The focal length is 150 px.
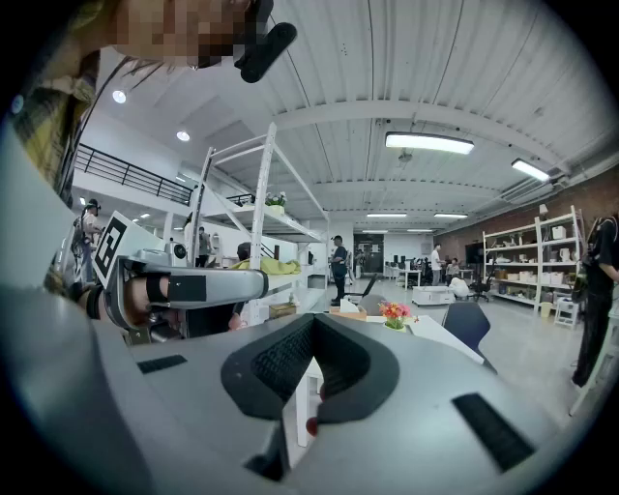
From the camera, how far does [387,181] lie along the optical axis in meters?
3.051

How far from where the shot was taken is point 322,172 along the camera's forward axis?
301.0 centimetres

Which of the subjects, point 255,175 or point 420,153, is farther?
point 420,153

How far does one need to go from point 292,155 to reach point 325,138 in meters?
0.721

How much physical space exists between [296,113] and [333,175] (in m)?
1.747

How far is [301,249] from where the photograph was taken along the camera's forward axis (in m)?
2.825

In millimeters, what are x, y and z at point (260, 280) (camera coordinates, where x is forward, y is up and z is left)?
(118, -32, 43)

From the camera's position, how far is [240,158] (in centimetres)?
96.7

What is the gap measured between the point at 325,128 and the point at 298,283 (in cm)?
268.9

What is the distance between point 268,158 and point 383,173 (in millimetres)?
2860

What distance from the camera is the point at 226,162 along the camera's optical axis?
1010 millimetres

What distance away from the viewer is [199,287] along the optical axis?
0.290ft

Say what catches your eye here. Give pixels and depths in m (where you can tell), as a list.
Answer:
- potted flower (395, 314): 0.588 m
- blue chair (469, 325)

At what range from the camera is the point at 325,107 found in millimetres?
1391

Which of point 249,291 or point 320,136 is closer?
point 249,291

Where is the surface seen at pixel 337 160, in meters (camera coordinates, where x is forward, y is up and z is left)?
(2.560, 1.561, -0.489)

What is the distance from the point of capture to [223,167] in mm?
1076
